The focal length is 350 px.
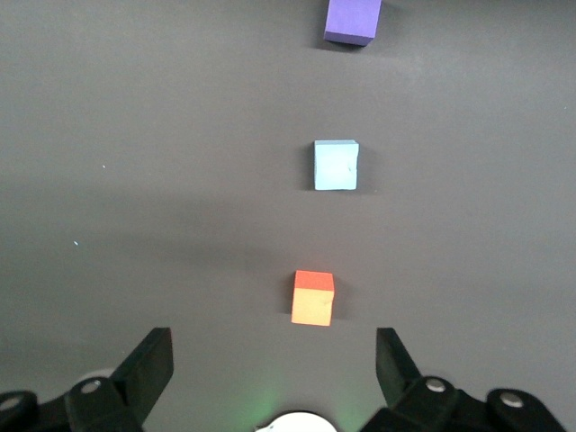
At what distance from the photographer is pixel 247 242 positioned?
578mm

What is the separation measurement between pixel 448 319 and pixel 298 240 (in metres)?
0.297

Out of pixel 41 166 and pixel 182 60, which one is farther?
pixel 41 166

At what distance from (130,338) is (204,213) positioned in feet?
0.964

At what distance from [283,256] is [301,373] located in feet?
0.777

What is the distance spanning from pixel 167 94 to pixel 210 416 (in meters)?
0.606

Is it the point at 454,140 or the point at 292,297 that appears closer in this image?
the point at 454,140

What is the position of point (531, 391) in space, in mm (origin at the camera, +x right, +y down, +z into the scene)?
(442, 318, 632)

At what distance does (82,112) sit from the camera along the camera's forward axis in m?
0.530

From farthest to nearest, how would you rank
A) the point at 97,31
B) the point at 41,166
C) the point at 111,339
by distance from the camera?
the point at 111,339 > the point at 41,166 > the point at 97,31

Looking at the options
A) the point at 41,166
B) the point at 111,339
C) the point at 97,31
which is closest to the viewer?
the point at 97,31

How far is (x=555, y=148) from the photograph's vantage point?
1.660 ft

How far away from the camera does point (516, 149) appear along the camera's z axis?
0.510m

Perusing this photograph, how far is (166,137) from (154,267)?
22.5 cm

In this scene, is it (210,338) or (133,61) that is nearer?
(133,61)

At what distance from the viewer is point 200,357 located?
650mm

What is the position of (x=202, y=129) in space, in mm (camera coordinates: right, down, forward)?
(-134, -134, 527)

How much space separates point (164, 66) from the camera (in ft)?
1.652

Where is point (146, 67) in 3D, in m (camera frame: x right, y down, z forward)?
(-0.211, -0.218, 0.505)

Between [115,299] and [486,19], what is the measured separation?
0.728 metres

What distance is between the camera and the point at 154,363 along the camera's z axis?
0.439ft

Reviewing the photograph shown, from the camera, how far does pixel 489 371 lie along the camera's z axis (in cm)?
62.5

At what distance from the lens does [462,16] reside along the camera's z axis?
464 mm
